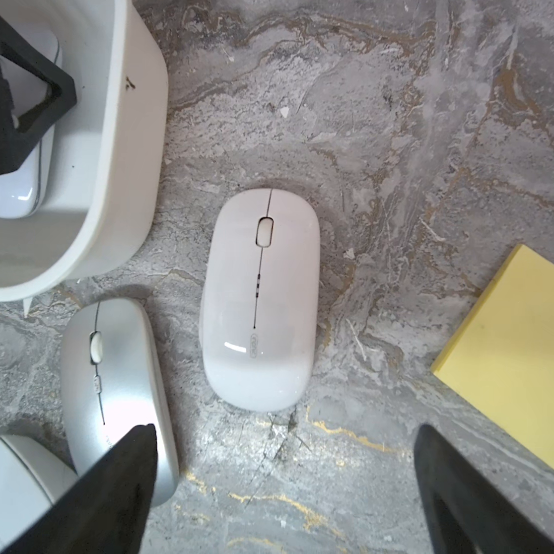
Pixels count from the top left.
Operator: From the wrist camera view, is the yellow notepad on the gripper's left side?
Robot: no
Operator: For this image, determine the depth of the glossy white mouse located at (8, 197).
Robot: 20.3 cm
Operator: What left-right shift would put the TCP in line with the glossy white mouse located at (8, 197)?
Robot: left: 17.0 cm
